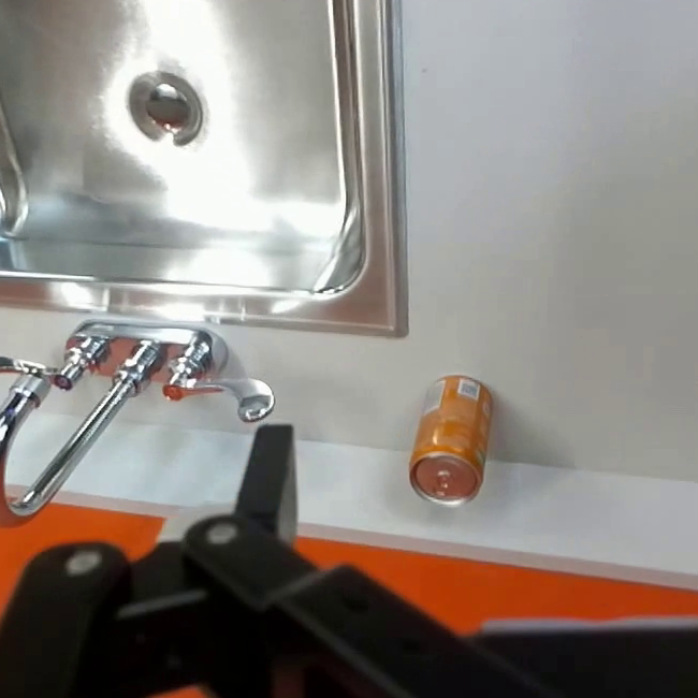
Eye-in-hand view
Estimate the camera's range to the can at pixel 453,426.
Its depth is about 62.2 cm.
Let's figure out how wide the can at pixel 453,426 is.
Something like 5.5 cm.
